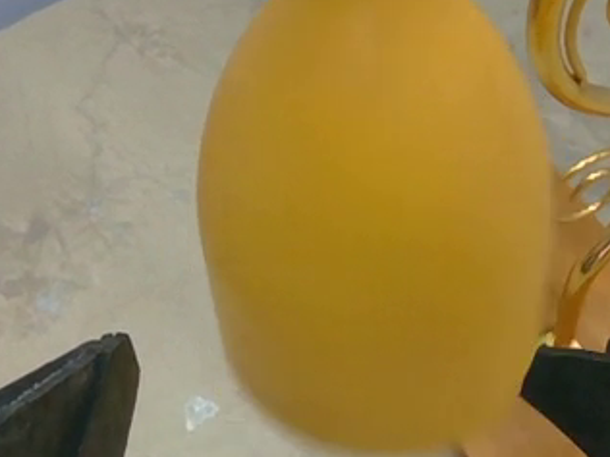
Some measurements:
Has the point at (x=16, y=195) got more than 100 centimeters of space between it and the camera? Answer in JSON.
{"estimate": false}
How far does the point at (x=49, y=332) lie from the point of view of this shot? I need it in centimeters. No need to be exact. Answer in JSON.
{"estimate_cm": 45}
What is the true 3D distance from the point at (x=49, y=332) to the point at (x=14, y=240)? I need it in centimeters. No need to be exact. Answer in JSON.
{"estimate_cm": 7}
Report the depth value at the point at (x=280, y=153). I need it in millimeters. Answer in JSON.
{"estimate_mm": 136}
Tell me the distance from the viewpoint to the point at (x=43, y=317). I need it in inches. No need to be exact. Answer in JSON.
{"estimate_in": 18}
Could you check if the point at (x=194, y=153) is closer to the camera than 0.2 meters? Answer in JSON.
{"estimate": false}
